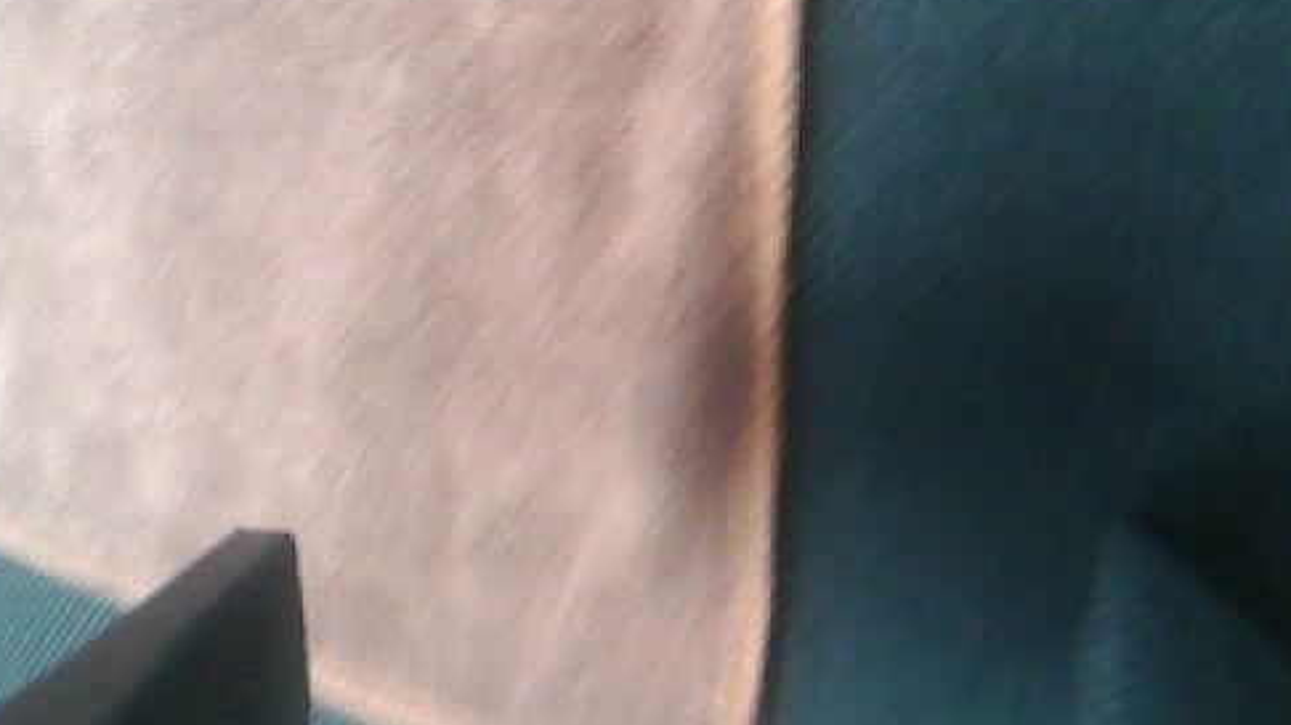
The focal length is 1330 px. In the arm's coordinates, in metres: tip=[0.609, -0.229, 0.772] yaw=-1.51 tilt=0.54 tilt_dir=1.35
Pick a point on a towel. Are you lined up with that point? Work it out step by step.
Towel: at (344, 192)
Where the gripper would land: (819, 506)
Offset right in the picture ≈ -0.068 m
Offset up in the picture ≈ 0.028 m
Picture right, in the arm's axes = (cos(yaw), sin(yaw)) = (cos(-1.51), sin(-1.51)) = (0.061, -0.998)
Picture up, in the arm's axes = (-sin(yaw), cos(yaw)) = (0.998, 0.061)
Move = offset right × picture right + offset up × picture up = -0.068 × (0.061, -0.998) + 0.028 × (0.998, 0.061) = (0.024, 0.070) m
New position = tip + move = (0.609, -0.229) + (0.024, 0.070) = (0.633, -0.159) m
Length of the move = √(0.024² + 0.070²) = 0.074 m
Lined up (within 0.02 m)? 0.074 ≥ 0.02, so no
